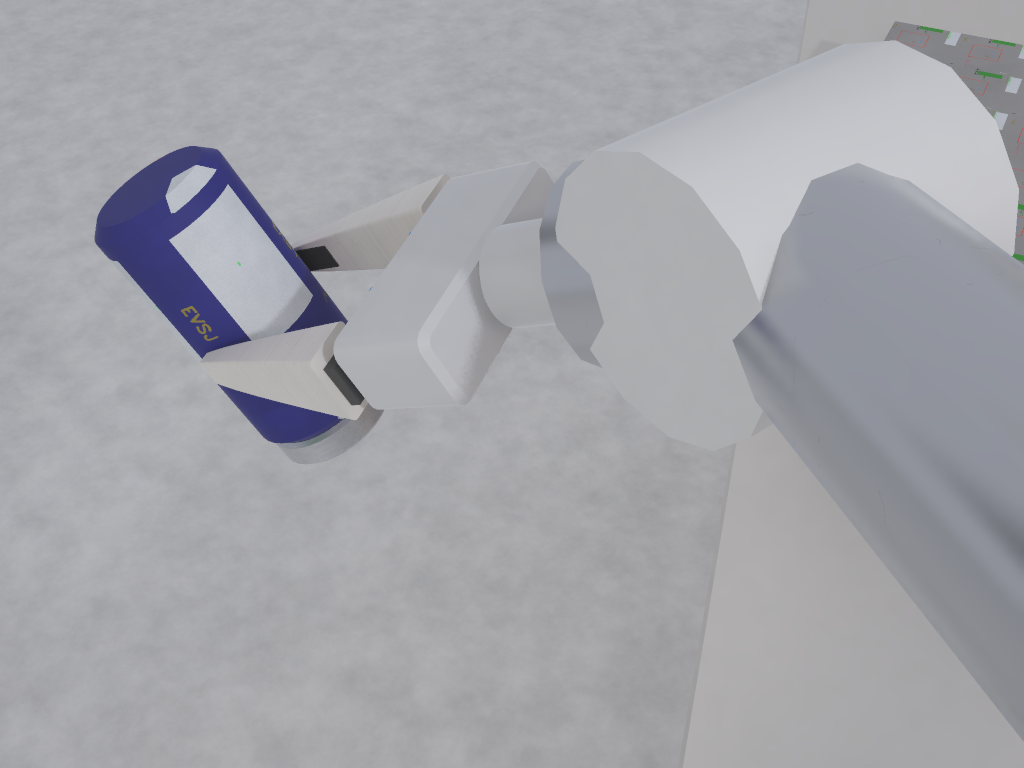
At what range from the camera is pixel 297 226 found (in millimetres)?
2389

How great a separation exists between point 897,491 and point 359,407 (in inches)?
10.07

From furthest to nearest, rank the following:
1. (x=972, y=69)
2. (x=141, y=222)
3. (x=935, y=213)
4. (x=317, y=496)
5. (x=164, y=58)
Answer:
1. (x=164, y=58)
2. (x=317, y=496)
3. (x=972, y=69)
4. (x=141, y=222)
5. (x=935, y=213)

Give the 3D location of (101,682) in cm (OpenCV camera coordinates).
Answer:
(-54.5, 39.6, 163.0)

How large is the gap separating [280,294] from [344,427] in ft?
0.24

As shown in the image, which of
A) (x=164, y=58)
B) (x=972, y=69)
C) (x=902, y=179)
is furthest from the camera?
(x=164, y=58)

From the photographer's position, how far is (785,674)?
0.56m

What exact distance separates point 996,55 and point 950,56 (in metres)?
0.03

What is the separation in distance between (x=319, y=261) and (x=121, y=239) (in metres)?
0.10

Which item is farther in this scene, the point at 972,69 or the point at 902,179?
the point at 972,69

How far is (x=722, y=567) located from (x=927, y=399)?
0.34 meters

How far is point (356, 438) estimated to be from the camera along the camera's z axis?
58.2 centimetres

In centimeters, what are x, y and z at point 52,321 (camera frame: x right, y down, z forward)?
(-82.0, -11.2, 219.2)

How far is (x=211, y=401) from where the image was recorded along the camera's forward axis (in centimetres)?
202.8

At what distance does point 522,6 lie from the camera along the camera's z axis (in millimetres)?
3064

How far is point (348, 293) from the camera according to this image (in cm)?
223.1

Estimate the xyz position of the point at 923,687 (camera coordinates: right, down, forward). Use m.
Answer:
(0.185, 0.136, 0.551)

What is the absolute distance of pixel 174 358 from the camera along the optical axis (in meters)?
2.11

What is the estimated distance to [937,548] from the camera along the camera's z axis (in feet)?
0.86

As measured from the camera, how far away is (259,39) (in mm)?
2968

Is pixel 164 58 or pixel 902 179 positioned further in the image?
pixel 164 58

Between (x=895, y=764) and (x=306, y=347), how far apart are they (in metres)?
0.30
